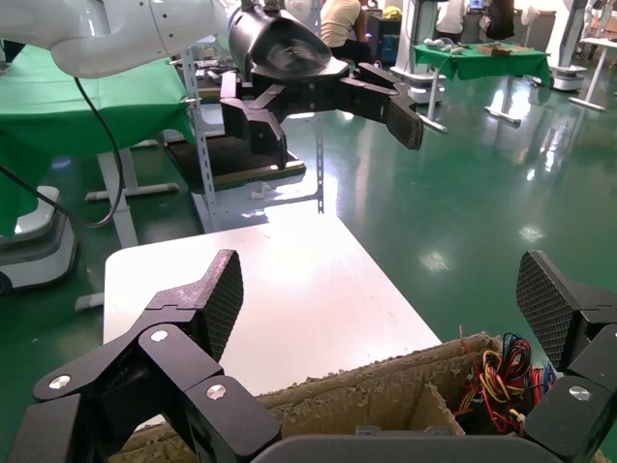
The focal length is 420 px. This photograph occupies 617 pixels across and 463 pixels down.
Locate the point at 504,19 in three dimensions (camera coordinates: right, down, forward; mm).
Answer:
(2672, -2899, 5527)

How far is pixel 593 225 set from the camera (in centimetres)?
224.3

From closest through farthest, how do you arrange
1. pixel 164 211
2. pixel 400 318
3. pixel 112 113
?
pixel 400 318 → pixel 112 113 → pixel 164 211

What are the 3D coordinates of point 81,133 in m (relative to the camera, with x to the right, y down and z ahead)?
(-0.655, -0.286, 1.300)

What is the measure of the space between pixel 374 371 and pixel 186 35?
44.3 centimetres

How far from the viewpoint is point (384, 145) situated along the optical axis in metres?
3.220

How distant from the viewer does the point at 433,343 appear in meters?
0.775

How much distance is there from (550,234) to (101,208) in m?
2.400

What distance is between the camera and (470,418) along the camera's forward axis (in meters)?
0.410

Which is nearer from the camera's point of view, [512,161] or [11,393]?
[11,393]

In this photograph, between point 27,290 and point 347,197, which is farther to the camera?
point 347,197

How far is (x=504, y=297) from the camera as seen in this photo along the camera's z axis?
175.3 centimetres

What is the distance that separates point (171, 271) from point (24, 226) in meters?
1.091

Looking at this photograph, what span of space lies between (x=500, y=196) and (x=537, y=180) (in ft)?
1.314

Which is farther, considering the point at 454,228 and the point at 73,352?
the point at 454,228

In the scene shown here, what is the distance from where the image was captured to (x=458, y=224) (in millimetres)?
2261

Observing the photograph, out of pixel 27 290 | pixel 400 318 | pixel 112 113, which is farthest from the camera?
pixel 27 290

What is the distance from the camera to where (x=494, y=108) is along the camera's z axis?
3983 millimetres

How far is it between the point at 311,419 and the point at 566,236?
2248 mm

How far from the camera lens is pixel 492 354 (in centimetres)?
39.6

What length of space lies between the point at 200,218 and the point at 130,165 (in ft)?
2.166

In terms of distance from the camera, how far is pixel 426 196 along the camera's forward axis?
2539 mm

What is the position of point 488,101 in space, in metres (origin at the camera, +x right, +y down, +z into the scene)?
(1.863, -1.350, 4.207)
